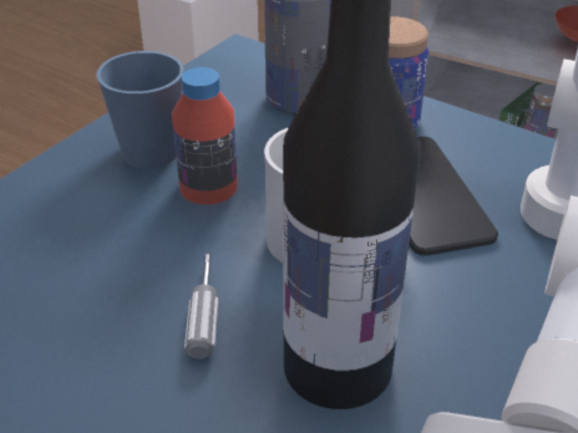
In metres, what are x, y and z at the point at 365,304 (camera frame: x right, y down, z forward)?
(0.045, 0.051, 0.469)

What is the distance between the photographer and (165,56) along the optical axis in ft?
2.381

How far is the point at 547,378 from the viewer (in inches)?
13.67

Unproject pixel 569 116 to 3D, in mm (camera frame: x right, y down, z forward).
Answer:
(211, -75, 596)

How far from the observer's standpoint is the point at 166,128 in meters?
0.712

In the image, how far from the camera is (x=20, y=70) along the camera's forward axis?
2.387 metres

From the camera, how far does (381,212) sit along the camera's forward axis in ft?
1.400

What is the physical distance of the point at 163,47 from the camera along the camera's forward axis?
2.050 metres

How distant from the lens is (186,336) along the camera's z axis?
0.565m

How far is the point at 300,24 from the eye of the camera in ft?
2.425

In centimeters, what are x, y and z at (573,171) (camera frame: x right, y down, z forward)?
(22.5, -3.6, 62.9)

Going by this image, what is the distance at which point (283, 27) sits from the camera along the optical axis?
74.6 cm
